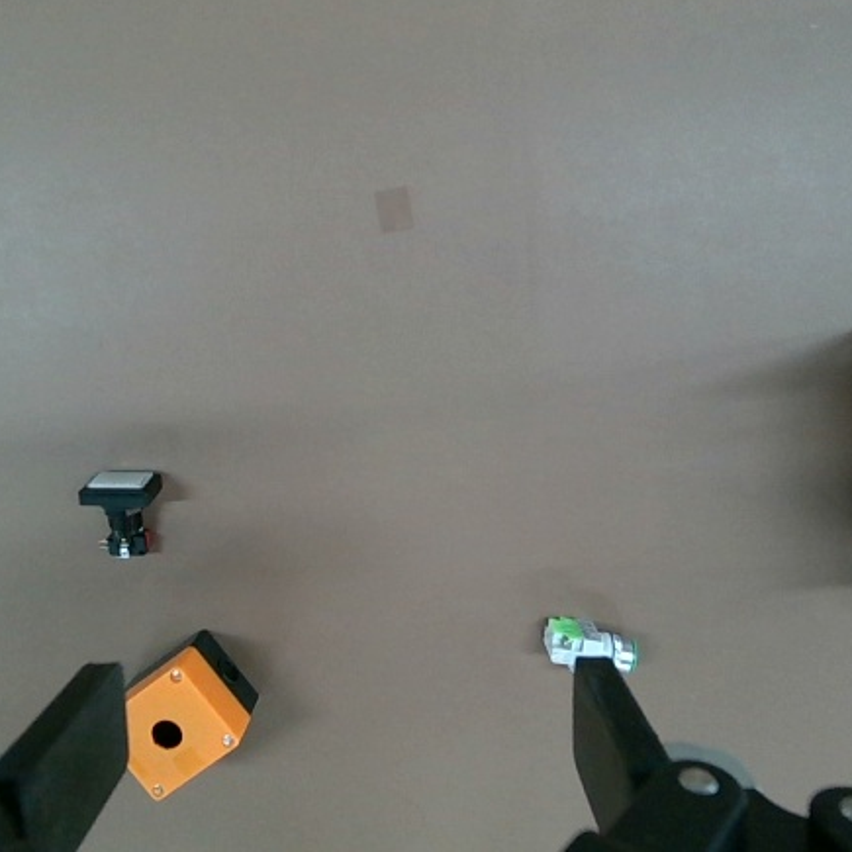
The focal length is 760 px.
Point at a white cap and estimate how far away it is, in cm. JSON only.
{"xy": [122, 480], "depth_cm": 54.9}
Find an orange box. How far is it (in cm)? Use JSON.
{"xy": [185, 715], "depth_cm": 51.8}
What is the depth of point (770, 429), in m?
0.546
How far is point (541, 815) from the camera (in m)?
0.590
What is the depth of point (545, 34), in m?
0.517
